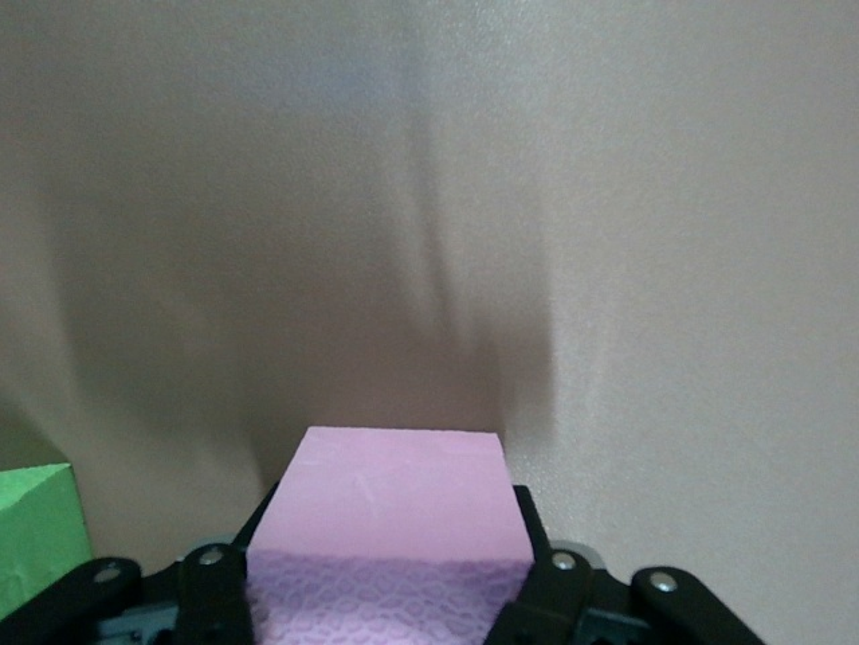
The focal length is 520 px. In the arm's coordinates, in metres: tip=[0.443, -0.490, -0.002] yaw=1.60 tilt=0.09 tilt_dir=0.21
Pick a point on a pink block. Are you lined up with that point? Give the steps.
Pink block: pixel (389, 516)
Going straight down, the gripper lands at: (401, 514)
Gap right in the picture ≈ 0.000 m
Gap up in the picture ≈ 0.025 m
Picture right, in the arm's axes = (cos(yaw), sin(yaw)) = (cos(1.60), sin(1.60)) = (-0.029, 1.000)
Picture up, in the arm's axes = (-sin(yaw), cos(yaw)) = (-1.000, -0.029)
Move = gap right × picture right + gap up × picture up = 0.000 × (-0.029, 1.000) + 0.025 × (-1.000, -0.029) = (-0.025, -0.001) m
Goal = tip + move = (0.443, -0.490) + (-0.025, -0.001) = (0.418, -0.491) m
Length of the move = √((-0.025)² + (-0.001)²) = 0.025 m
Lined up (within 0.02 m)? 0.025 ≥ 0.02, so no
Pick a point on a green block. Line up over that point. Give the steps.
Green block: pixel (38, 531)
Going straight down, the gripper lands at: (401, 514)
Gap right in the picture ≈ -0.106 m
Gap up in the picture ≈ 0.006 m (measured parallel to the ground, though from here the point appears below the landing spot)
Picture right, in the arm's axes = (cos(yaw), sin(yaw)) = (cos(1.60), sin(1.60)) = (-0.029, 1.000)
Picture up, in the arm's axes = (-sin(yaw), cos(yaw)) = (-1.000, -0.029)
Move = gap right × picture right + gap up × picture up = -0.106 × (-0.029, 1.000) + 0.006 × (-1.000, -0.029) = (-0.003, -0.106) m
Goal = tip + move = (0.443, -0.490) + (-0.003, -0.106) = (0.440, -0.596) m
Length of the move = √((-0.003)² + (-0.106)²) = 0.106 m
Already lined up (within 0.02 m)? 0.106 ≥ 0.02, so no
